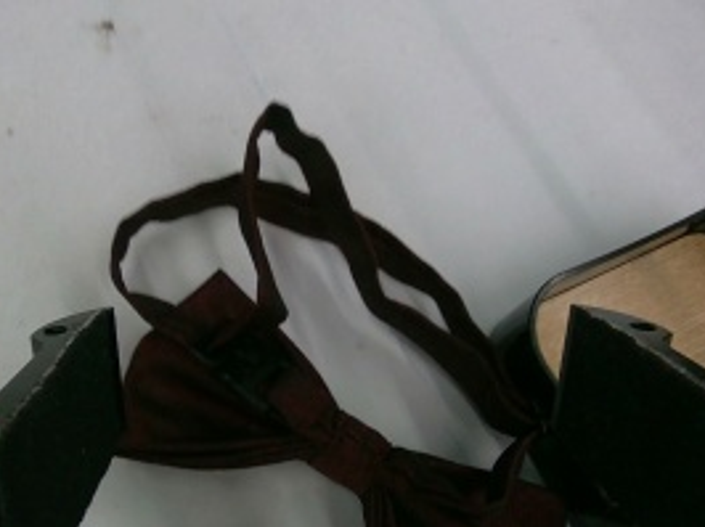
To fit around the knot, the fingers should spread 0.5 inches.
